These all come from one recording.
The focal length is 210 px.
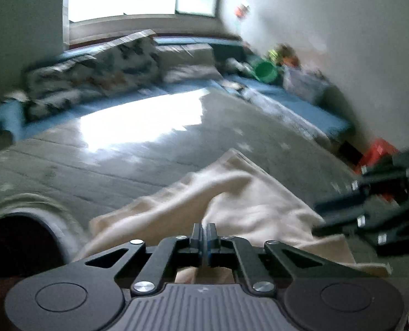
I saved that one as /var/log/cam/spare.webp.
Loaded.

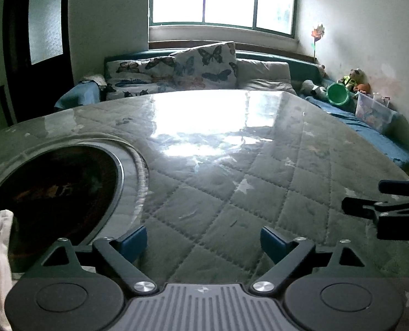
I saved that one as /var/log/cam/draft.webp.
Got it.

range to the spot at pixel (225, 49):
164 centimeters
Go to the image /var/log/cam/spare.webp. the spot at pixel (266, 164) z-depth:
33 centimeters
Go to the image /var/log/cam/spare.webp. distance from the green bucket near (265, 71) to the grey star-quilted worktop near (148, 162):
201 centimeters
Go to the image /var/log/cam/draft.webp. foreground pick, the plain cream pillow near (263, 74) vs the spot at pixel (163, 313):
The spot at pixel (163, 313)
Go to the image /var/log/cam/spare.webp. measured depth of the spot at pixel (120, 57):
142 centimeters
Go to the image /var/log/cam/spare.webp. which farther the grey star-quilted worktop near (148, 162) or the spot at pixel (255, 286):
The grey star-quilted worktop near (148, 162)
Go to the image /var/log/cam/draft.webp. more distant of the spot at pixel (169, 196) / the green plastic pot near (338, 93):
The green plastic pot near (338, 93)
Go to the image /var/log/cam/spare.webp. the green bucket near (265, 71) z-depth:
191 centimeters
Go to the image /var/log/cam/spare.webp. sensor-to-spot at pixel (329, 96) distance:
168 centimeters
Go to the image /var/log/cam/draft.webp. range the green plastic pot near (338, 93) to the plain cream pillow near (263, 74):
81 centimeters
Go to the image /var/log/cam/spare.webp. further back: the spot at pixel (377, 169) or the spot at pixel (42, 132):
The spot at pixel (42, 132)
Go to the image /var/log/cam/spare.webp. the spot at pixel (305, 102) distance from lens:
166 centimeters
